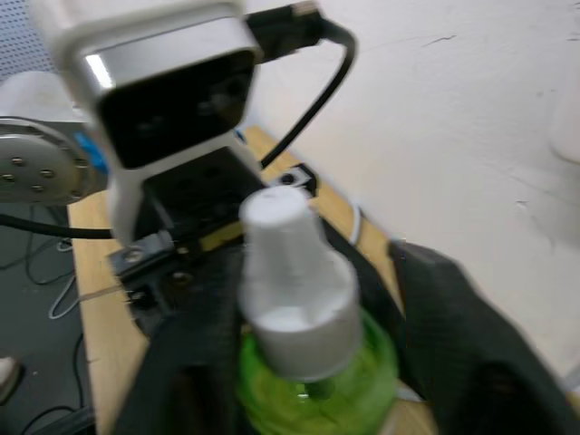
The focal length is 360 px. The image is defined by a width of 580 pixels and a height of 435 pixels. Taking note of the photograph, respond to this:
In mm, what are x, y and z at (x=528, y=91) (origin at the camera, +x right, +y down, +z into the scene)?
(132, -70, 191)

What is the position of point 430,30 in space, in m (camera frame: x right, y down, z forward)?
(0.094, -0.125, 0.232)

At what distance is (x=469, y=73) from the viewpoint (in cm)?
21.8

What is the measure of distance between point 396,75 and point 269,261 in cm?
24.9

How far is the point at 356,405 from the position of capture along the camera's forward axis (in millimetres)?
89

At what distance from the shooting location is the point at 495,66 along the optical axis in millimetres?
203

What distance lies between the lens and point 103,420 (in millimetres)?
239

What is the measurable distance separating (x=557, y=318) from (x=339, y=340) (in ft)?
0.721

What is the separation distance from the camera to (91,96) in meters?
0.079

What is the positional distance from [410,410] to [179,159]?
217mm

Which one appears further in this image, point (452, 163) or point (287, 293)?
point (452, 163)

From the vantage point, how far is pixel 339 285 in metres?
0.076

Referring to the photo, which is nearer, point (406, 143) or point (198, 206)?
point (198, 206)

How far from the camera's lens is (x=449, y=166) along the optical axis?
0.259 meters

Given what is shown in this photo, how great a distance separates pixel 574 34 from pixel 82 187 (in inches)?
10.13

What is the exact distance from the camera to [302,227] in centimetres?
7.0

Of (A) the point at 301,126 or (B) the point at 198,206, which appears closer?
(B) the point at 198,206
